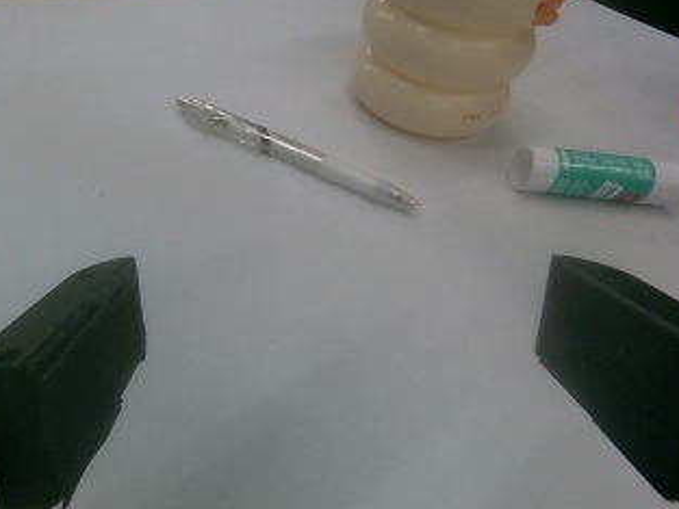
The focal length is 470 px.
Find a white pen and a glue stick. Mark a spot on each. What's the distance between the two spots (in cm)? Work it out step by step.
White pen: pixel (205, 113), depth ~ 26.7 cm
Glue stick: pixel (628, 178), depth ~ 25.3 cm
Difference in the image plane ~ 23.5 cm
Depth difference = 26.7 - 25.3 = 1.4 cm
Distance = sqrt(difference in the image plane**2 + depth difference**2) = sqrt(23.5**2 + 1.4**2) = 23.5 cm
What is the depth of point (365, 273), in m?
0.21
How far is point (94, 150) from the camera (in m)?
0.24
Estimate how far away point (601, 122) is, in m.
0.34
